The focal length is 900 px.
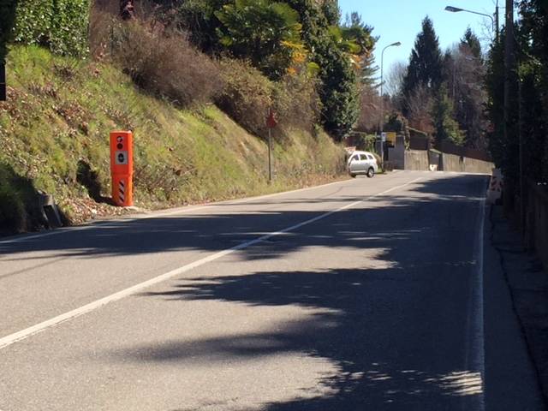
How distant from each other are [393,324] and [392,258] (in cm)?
535

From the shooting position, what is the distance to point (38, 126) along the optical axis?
2406 centimetres

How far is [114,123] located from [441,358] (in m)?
22.2

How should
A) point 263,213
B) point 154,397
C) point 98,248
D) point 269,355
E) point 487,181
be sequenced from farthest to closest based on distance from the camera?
point 487,181 > point 263,213 > point 98,248 > point 269,355 > point 154,397

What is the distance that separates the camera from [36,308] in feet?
31.3

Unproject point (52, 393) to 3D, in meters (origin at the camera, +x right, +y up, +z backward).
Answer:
(-1.61, -1.36, -6.54)

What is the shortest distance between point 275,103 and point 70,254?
31.8m

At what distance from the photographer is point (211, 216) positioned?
22000 millimetres

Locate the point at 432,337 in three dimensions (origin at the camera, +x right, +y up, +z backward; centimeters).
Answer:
(152, -127, -862)

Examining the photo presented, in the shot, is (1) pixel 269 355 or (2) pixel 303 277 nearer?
(1) pixel 269 355

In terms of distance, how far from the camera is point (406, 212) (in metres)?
24.2

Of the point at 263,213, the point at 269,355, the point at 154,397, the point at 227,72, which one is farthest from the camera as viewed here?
the point at 227,72

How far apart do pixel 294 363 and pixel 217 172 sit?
89.9 ft

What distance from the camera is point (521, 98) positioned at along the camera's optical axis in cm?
2041

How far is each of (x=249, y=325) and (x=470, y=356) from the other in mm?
2245

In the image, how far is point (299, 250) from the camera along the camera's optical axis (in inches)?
593

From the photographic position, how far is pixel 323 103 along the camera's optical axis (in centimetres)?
5538

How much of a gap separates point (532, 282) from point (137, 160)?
57.1ft

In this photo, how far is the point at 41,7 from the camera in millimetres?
26922

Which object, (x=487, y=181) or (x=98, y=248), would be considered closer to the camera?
(x=98, y=248)

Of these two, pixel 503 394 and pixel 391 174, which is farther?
pixel 391 174

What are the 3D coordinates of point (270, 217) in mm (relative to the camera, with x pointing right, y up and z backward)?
(-92, -297, -21562)

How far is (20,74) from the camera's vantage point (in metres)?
25.9
